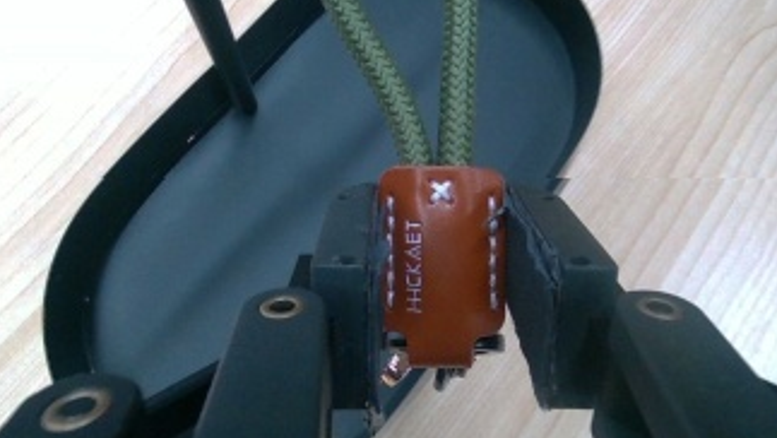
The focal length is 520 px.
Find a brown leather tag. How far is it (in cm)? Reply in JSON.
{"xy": [441, 200], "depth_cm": 9.2}
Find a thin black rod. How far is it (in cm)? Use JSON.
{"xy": [215, 22], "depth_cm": 18.8}
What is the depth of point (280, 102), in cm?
26.1
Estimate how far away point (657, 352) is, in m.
0.066
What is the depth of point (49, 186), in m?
0.241
